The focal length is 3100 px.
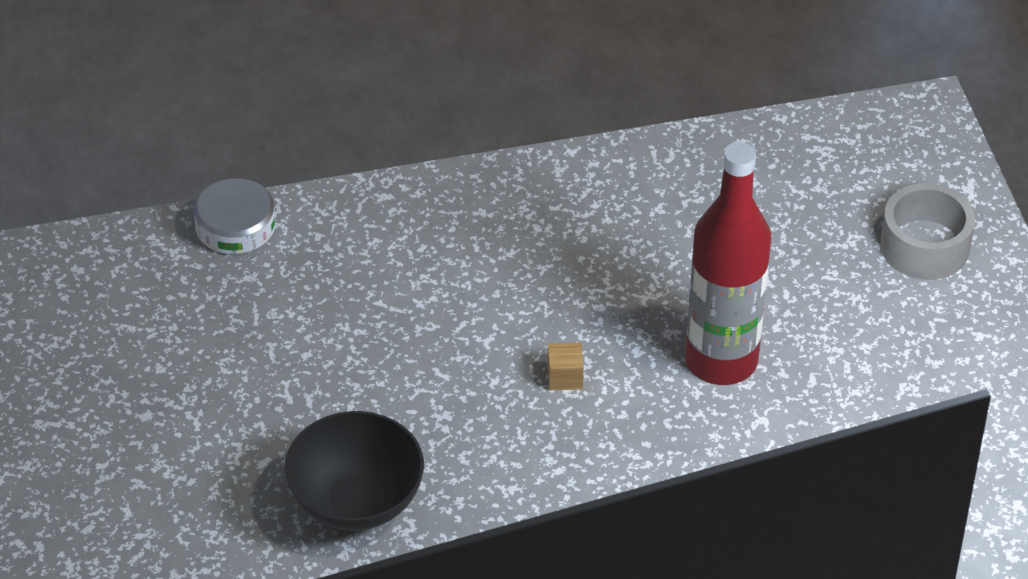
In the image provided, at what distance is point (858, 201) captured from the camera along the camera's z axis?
10.942 feet

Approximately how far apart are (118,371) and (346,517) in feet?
1.003

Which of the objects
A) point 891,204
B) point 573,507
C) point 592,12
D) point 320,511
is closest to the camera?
point 573,507

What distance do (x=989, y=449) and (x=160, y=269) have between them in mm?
882

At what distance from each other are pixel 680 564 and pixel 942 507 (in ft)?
0.801

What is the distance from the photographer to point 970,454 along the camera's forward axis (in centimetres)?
260.6

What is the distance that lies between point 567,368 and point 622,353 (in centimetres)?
8.4

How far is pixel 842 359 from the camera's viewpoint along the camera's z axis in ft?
10.458

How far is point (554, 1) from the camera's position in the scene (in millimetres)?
4655

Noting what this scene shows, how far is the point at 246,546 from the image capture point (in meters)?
3.022

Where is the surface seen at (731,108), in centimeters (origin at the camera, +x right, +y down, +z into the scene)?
(31.6, -26.2, 450.7)

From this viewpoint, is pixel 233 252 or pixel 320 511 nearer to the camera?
pixel 320 511

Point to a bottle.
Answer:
(728, 277)

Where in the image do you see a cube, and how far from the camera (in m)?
[565,366], 3.133 m

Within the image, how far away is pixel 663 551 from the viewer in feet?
8.369

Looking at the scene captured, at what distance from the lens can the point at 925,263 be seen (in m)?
3.242

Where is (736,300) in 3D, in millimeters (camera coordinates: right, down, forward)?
(220, 11, 3065)

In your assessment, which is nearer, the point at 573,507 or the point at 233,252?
the point at 573,507

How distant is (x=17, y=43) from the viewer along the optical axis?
4.585 metres
